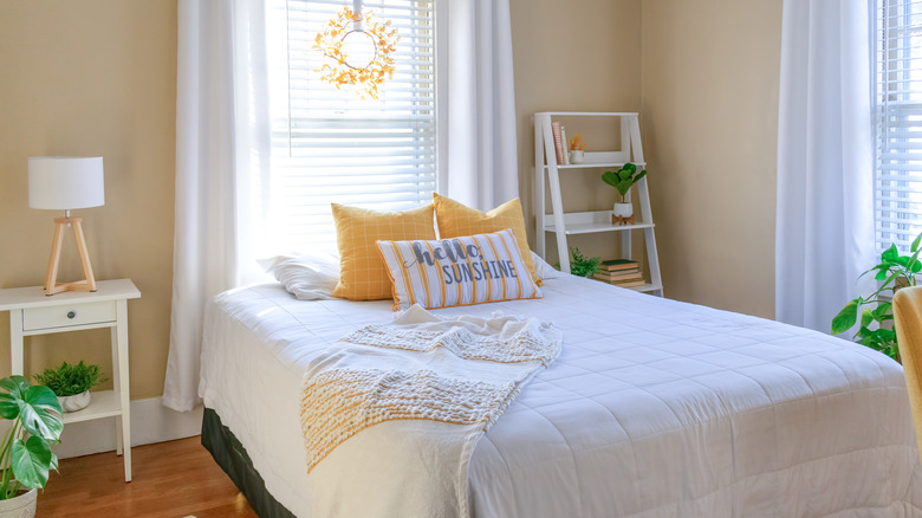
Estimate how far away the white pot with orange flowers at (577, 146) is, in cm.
432.4
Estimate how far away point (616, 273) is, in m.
4.344
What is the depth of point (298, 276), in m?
3.355
